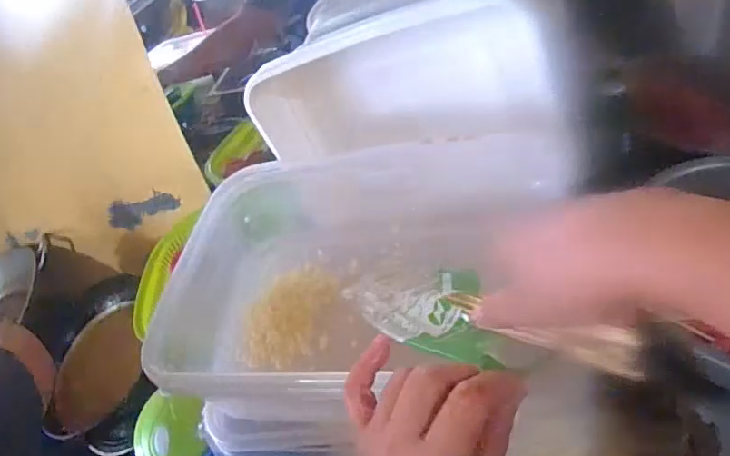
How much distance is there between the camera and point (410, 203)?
55.7 cm

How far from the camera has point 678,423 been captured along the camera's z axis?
0.42 meters

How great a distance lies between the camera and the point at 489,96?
1.666ft

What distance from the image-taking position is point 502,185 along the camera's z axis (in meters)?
0.51

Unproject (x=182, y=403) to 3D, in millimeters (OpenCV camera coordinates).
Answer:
(-206, 171, 561)

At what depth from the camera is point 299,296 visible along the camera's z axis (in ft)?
1.76

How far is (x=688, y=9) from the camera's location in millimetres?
1050

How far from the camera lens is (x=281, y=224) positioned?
2.171 ft

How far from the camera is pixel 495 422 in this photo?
0.26 meters

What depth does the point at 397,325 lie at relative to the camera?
0.41 meters
